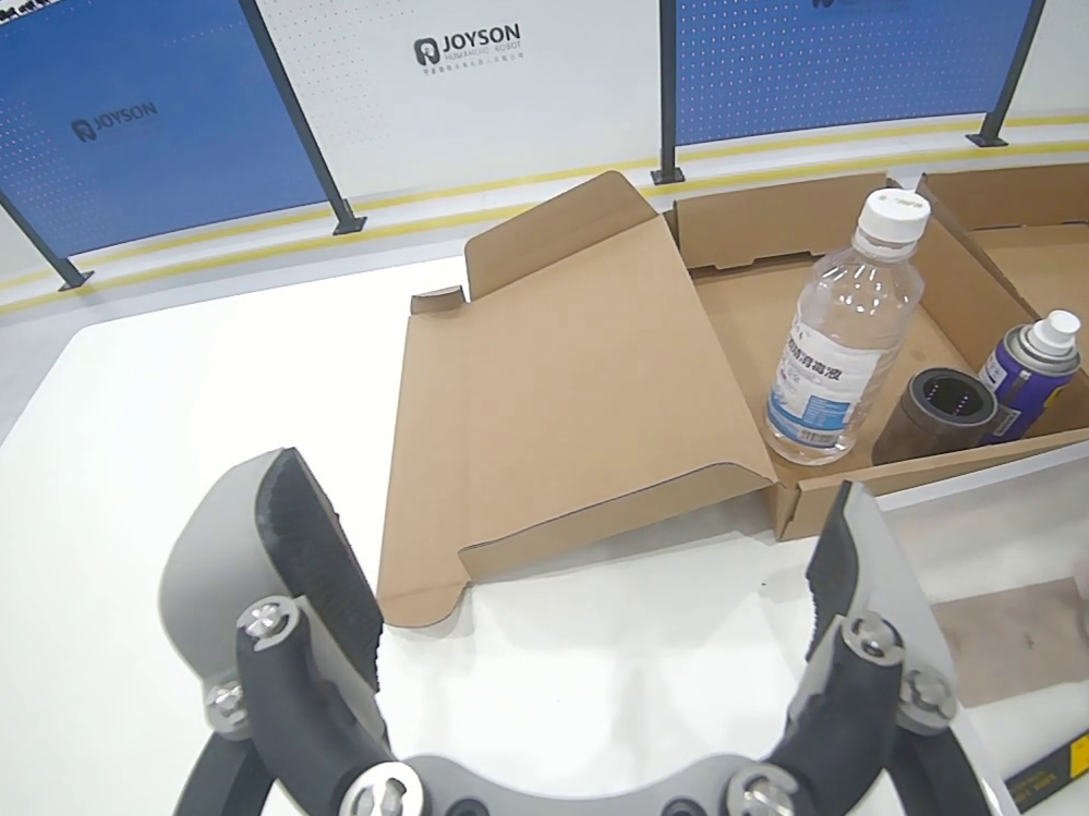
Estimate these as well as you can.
Do you know how wide the white cap at column 893, row 219 is? [cm]
3.1 cm

Depth estimate for the spray can, please. [cm]
29.0 cm

Where along the depth axis is the white cap at column 893, row 219, counting from the camera? [cm]
24.3 cm

